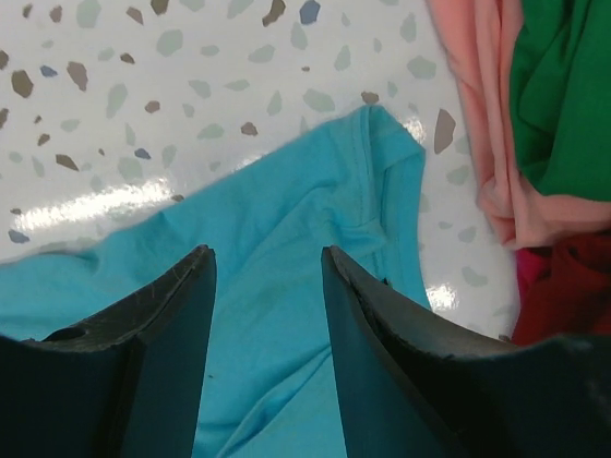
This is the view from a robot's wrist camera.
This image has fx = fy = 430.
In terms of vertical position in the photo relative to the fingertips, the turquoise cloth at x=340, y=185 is further up.
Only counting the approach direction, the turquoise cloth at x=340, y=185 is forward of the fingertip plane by 9.8 cm.
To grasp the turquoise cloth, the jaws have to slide right.
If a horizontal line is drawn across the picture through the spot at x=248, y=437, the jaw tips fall above it.
